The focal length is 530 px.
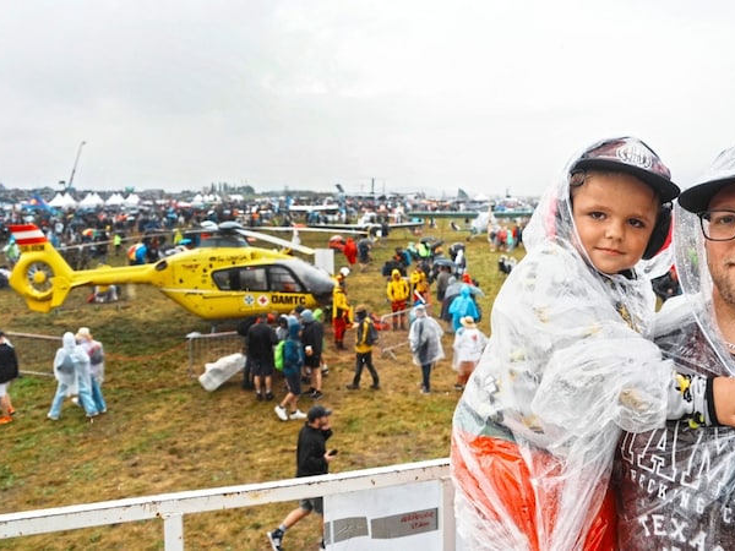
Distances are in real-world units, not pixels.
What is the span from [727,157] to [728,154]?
1cm

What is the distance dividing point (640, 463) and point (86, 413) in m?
9.82

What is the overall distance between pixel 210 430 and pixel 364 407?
8.36 feet

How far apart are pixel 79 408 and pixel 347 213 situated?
40602mm

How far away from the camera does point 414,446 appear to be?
307 inches

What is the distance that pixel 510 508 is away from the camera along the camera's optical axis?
1611 mm

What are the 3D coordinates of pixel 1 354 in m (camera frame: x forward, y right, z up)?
(9.05, -5.82, -1.27)

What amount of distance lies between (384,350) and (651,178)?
1110 centimetres

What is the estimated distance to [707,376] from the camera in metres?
1.44

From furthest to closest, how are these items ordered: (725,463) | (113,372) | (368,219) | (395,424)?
(368,219) → (113,372) → (395,424) → (725,463)

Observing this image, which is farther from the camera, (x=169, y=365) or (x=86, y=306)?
(x=86, y=306)

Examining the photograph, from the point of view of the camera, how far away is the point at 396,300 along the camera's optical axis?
46.8 feet

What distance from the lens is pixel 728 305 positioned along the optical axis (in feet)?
4.92

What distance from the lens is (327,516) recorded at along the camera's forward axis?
2.28 meters

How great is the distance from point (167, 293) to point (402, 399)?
6945mm

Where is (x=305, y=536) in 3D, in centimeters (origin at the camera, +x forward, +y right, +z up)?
(577, -65, -282)

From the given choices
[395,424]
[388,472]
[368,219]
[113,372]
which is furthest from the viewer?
[368,219]

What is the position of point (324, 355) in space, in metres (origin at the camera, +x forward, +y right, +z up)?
(12.22, -0.97, -1.84)

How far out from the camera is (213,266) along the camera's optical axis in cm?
1319

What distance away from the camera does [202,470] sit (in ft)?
24.4

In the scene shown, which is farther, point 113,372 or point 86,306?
point 86,306

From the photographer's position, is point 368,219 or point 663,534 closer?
point 663,534

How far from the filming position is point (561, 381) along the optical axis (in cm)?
139
